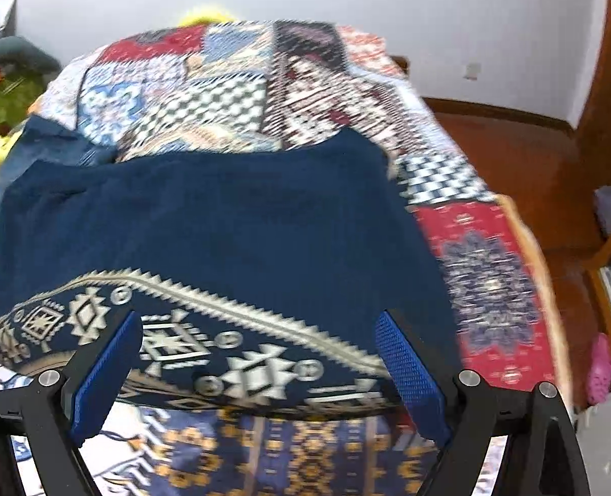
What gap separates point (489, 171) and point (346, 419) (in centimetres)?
129.0

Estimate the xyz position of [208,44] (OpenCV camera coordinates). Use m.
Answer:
(-0.173, -0.390, 0.487)

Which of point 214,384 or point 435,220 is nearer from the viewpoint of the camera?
point 214,384

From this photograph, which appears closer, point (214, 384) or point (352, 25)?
point (214, 384)

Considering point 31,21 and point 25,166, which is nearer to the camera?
point 25,166

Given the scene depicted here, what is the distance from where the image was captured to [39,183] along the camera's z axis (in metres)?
0.24

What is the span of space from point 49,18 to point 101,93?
1234 millimetres

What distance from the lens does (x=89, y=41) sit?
0.98 meters

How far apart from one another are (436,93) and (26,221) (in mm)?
1636

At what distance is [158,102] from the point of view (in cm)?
39.3

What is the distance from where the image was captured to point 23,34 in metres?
0.81

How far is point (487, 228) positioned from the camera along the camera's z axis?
270 mm

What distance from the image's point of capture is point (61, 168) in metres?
0.26

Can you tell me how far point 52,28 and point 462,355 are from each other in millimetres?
1873

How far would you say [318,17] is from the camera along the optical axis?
104.8cm

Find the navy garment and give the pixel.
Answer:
[205,219]

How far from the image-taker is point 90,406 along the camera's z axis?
6.0 centimetres

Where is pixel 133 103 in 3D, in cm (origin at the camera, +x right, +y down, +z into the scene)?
(-30.1, -26.0, 45.4)
